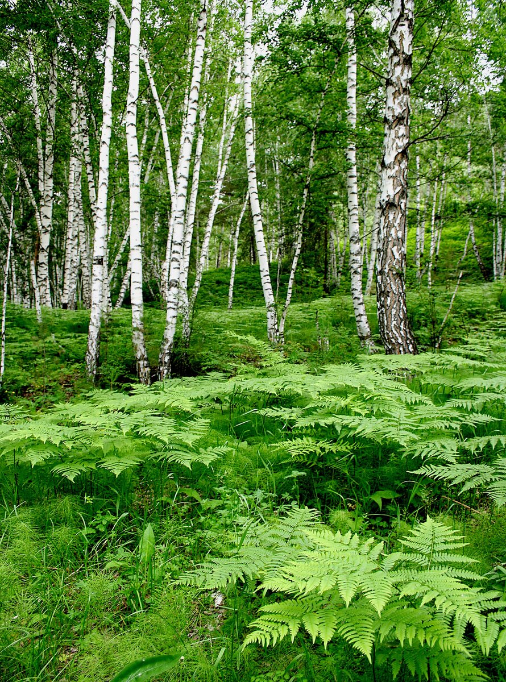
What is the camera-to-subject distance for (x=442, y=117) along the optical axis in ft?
17.0

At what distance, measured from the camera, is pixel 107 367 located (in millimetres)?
6934

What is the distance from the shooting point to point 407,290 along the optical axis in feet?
37.5

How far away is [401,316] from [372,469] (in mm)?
2798

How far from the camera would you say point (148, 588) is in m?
2.12

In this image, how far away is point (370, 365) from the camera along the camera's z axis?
4.23 metres

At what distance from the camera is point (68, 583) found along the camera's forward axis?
214 cm

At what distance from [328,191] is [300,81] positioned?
15.5 ft

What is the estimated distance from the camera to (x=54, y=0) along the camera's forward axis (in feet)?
31.4

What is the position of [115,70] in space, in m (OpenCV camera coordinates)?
(-4.28, -8.42, 11.34)

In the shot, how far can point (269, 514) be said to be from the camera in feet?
8.69

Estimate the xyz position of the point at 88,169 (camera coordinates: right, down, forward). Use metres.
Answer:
(-4.87, -5.07, 10.77)

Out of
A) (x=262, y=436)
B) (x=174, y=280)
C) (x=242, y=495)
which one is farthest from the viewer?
(x=174, y=280)

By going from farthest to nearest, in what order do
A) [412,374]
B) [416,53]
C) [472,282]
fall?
1. [472,282]
2. [416,53]
3. [412,374]

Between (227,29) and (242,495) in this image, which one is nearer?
(242,495)

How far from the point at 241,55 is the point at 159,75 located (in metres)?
3.57

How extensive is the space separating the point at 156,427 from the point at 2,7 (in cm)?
1325

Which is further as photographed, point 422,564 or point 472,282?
point 472,282

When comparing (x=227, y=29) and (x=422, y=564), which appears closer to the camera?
(x=422, y=564)

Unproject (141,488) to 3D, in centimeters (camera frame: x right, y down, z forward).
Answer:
(-89, 118, 291)

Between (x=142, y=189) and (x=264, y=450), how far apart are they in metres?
12.2

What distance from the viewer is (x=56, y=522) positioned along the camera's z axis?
2582 mm

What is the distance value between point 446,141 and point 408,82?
7794 millimetres
